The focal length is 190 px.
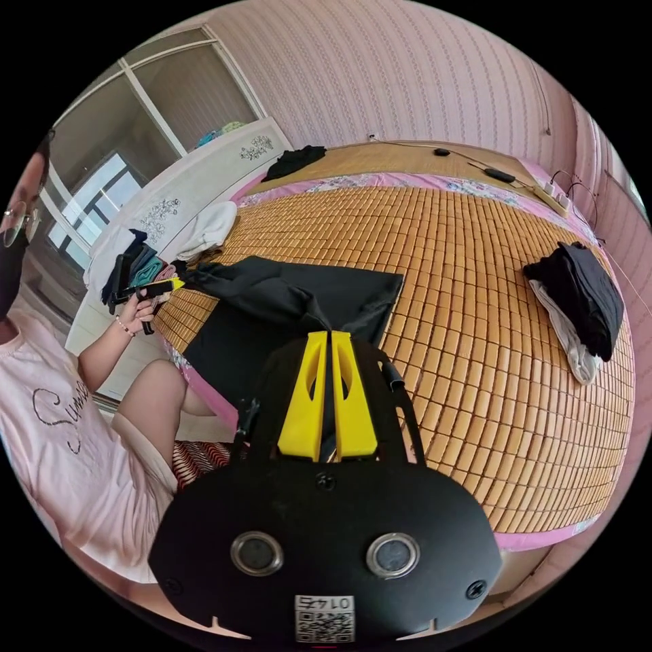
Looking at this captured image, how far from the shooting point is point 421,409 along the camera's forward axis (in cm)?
26.0

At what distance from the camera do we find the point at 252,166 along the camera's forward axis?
1.277 metres

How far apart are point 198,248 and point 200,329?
439 mm

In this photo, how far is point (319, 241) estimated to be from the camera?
1.823 feet

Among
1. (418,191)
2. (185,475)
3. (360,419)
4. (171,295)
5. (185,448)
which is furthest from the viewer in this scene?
(171,295)

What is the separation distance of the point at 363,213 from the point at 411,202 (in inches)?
6.92

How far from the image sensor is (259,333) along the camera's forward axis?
43.5 cm

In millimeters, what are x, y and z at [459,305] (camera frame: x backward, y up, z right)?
(-316, 52, 263)

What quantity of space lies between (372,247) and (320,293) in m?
0.193

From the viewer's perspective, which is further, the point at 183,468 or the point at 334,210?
the point at 334,210

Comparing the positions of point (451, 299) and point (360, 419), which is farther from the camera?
point (451, 299)

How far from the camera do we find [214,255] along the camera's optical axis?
2.476 feet

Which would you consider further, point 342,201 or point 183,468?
point 342,201

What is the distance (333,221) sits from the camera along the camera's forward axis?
0.584 metres

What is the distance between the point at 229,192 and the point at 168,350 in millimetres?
1408

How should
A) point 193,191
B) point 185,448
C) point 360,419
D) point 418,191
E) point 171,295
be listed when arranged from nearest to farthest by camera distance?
point 360,419, point 185,448, point 418,191, point 171,295, point 193,191

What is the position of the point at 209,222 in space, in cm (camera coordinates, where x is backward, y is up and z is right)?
(-74.8, 54.2, -57.2)

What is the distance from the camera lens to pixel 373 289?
391 millimetres

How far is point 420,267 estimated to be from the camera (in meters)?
0.391

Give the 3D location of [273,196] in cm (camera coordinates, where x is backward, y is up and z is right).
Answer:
(-95.7, 81.8, -31.2)

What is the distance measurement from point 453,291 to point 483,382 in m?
0.190

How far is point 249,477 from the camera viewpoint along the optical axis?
43mm

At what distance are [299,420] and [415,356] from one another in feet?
0.947
